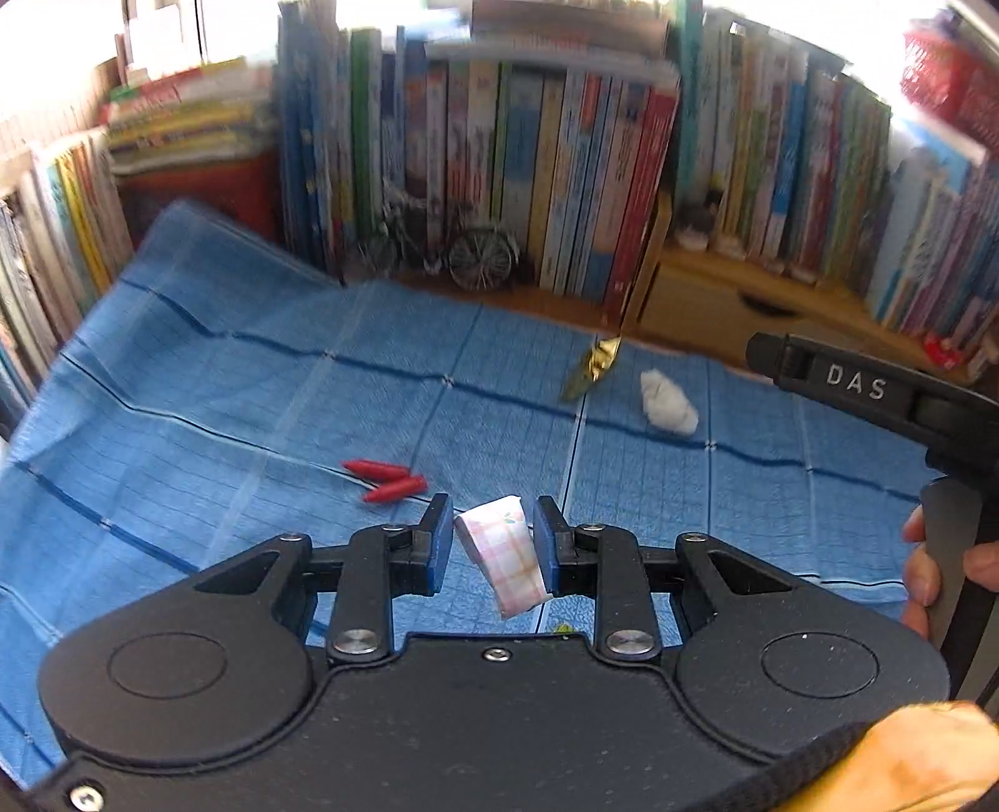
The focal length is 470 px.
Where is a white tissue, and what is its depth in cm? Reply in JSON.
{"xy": [667, 407], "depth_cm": 35.3}
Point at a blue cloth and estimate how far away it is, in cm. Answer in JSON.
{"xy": [192, 426], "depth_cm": 32.1}
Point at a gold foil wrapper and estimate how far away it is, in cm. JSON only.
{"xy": [598, 359], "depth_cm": 37.1}
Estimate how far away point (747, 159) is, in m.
0.34
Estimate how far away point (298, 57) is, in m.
0.29
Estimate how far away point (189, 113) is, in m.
0.33
